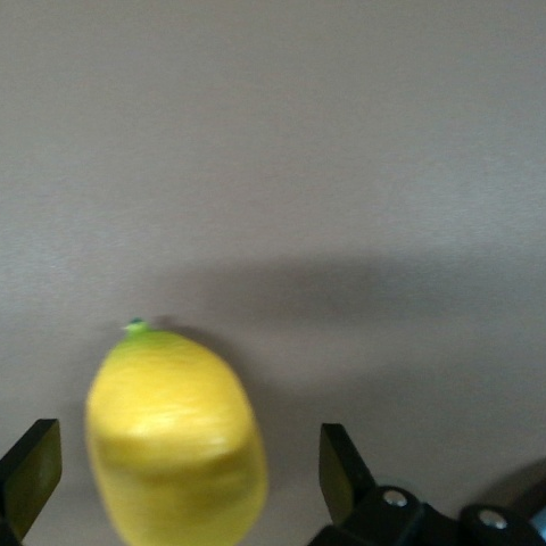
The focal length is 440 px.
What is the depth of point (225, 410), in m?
0.161
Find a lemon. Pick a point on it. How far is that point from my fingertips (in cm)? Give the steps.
Where the fingertips would meet: pixel (190, 444), depth ≈ 16.4 cm
Lemon: pixel (173, 435), depth ≈ 15.3 cm
Ahead = object depth - fingertip depth = 15.3 - 16.4 = -1.1 cm
Right of the fingertips ≈ -0.5 cm
Down from the fingertips ≈ -0.7 cm
Distance = √(ahead² + right² + down²) = √((-1.1)² + (-0.5)² + (-0.7)²) = 1.4 cm
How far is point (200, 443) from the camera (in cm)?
15.4
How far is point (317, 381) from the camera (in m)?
0.203
